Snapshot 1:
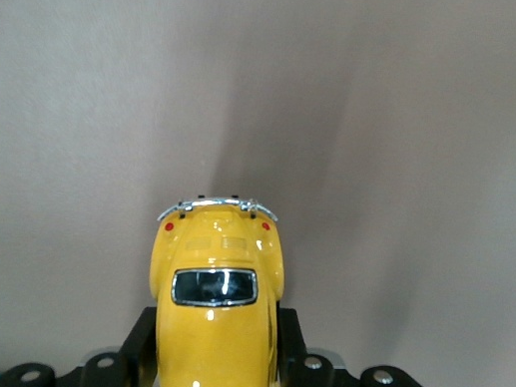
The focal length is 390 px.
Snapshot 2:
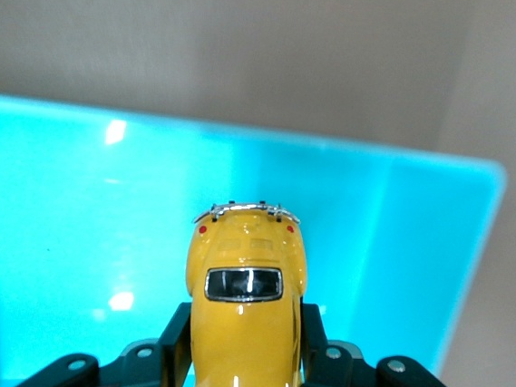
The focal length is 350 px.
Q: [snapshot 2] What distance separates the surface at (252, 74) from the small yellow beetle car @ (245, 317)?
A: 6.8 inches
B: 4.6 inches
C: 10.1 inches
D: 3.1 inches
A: A
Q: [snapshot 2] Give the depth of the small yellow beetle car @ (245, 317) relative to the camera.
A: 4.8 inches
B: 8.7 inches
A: A
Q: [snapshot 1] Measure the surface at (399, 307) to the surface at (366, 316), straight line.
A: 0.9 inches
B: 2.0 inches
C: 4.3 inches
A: A
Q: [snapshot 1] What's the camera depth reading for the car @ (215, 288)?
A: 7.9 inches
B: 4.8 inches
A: B
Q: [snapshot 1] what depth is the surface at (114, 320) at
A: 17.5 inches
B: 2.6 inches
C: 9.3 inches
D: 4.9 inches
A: C
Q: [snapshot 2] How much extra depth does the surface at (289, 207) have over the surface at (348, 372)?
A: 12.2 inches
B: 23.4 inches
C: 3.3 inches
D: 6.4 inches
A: D
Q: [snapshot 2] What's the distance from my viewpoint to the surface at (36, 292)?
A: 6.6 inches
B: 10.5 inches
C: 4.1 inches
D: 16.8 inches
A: B
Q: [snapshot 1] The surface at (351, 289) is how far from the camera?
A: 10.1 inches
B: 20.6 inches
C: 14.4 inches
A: A
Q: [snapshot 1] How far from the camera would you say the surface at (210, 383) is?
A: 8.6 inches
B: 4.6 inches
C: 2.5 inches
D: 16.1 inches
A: B
